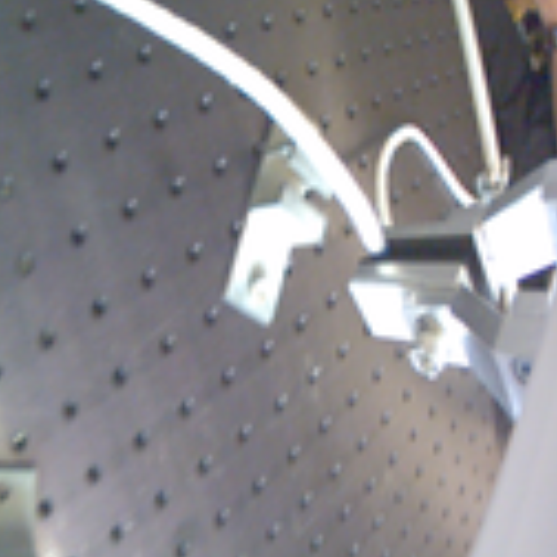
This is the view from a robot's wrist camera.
Looking at this photo, what's the depth of the point at column 240, row 139? Roughly is fine. Answer: approx. 23 centimeters
distance from camera to the fixture at column 258, row 232? Roughly is fine. Answer: approx. 23 centimeters
Tell me how far it is between the fixture at column 258, row 232 and the point at column 125, row 258. Roughly is fine. Answer: approx. 7 centimeters
the point at column 488, row 152 vs the point at column 205, row 68, which is further away Answer: the point at column 488, row 152
Is it the case that the point at column 179, row 276 is closer to the camera than the point at column 50, row 174? Reply YES or NO. Answer: NO
